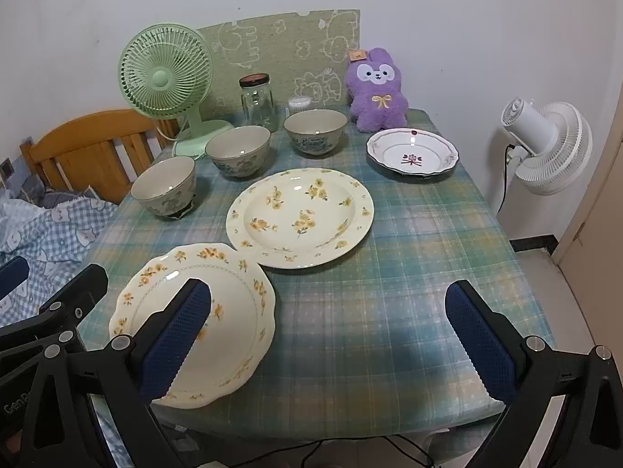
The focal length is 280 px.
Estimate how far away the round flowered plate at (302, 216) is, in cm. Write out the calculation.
Actual size ≈ 20.0 cm
Opposite edges: (227, 232), (372, 203)
Apparent size = √((372 - 227)² + (232 - 203)²) = 148 px
Depth = focal length · actual size / apparent size = 280 · 20.0 / 148 = 37.8 cm
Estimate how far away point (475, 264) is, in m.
0.328
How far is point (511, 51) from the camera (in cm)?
61.2
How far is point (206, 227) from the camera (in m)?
0.417
